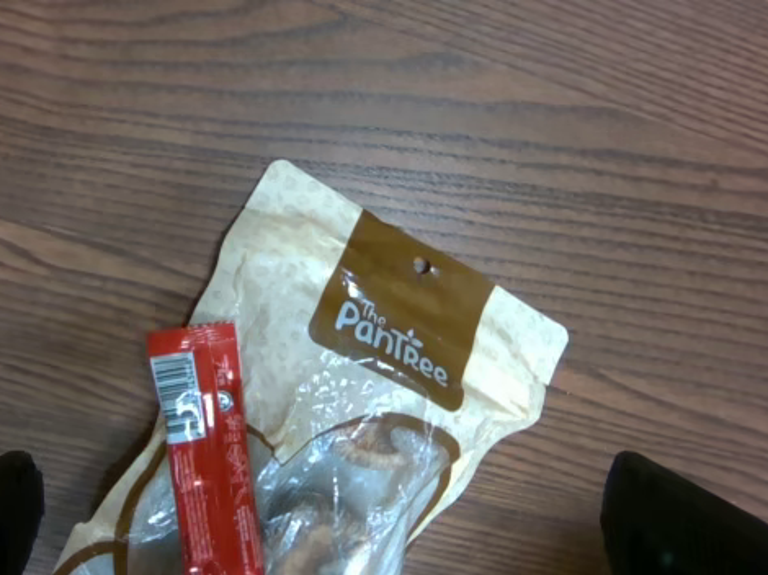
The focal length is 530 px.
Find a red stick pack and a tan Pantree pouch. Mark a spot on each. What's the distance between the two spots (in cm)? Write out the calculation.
Red stick pack: at (193, 353), depth ~ 19.9 cm
Tan Pantree pouch: at (401, 356), depth ~ 20.7 cm
Difference across the image ~ 7.9 cm
Depth difference = 20.7 - 19.9 = 0.8 cm
Straight-line distance = sqrt(difference across the image**2 + depth difference**2) = sqrt(7.9**2 + 0.8**2) = 7.9 cm
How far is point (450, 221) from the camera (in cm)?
23.5
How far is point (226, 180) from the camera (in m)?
0.22
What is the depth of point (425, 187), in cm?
23.3
